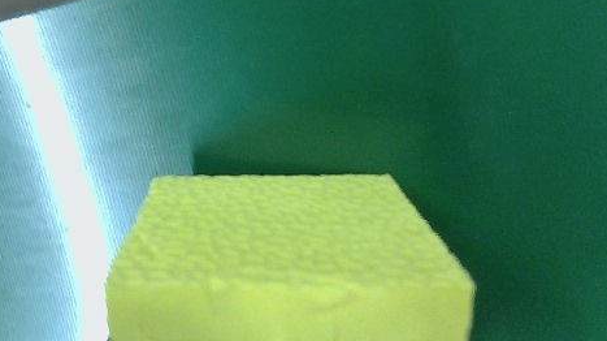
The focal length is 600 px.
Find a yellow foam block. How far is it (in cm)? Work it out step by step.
Position in the image: (274, 300)
Opposite edges: (107, 300), (472, 300)
Apparent size = 472 - 107 = 365 px
True size: about 6.1 cm
Depth = focal length * true size / apparent size = 600 * 6.1 / 365 = 10.0 cm
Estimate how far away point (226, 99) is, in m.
0.159
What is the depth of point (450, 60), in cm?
14.5
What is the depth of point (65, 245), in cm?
17.8
